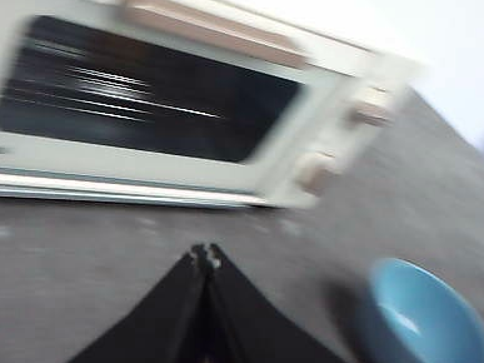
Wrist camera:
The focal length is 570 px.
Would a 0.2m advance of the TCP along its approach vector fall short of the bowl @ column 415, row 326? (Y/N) Y
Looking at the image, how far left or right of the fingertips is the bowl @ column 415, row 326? right by 0.188m
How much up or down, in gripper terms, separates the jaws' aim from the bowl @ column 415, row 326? down by 0.257m
